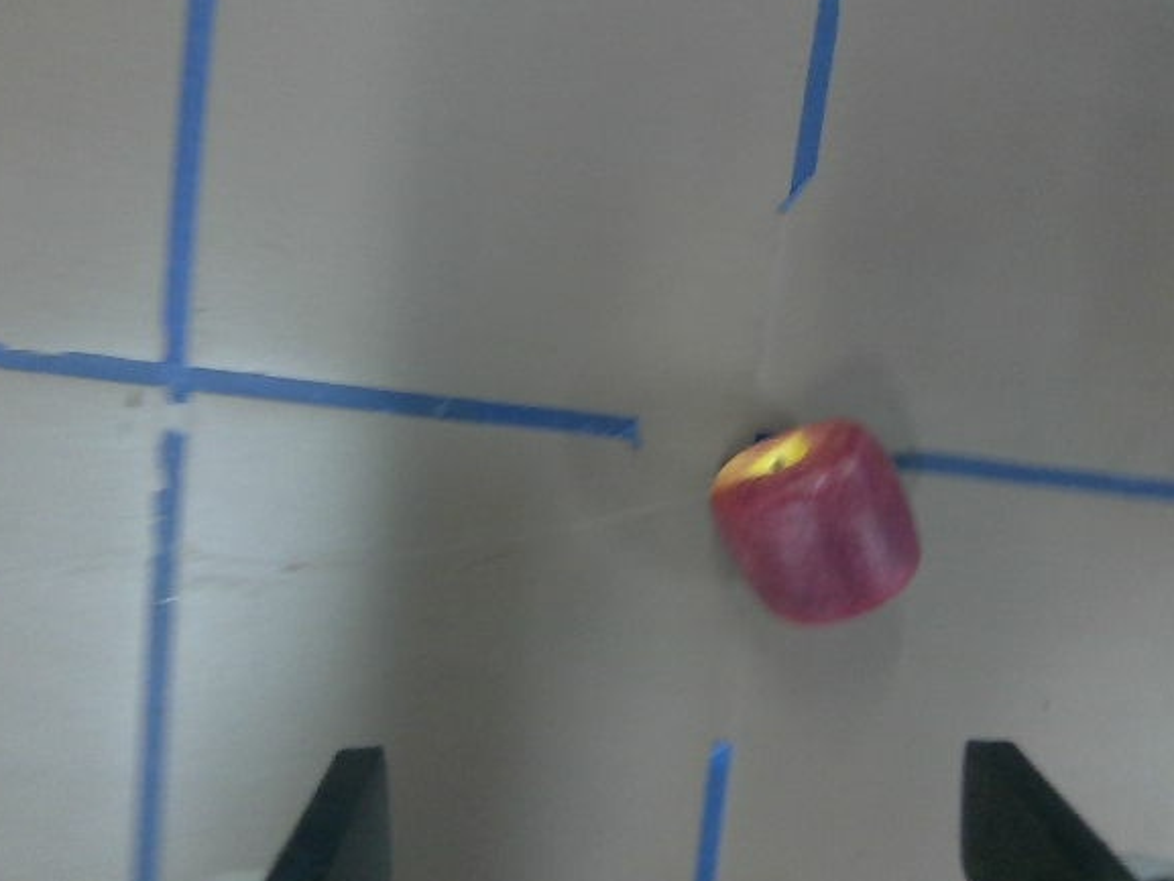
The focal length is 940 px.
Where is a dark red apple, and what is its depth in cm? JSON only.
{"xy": [808, 503], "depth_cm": 34.2}
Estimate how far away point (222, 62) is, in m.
0.361
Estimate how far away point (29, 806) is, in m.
0.383
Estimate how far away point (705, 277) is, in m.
0.395
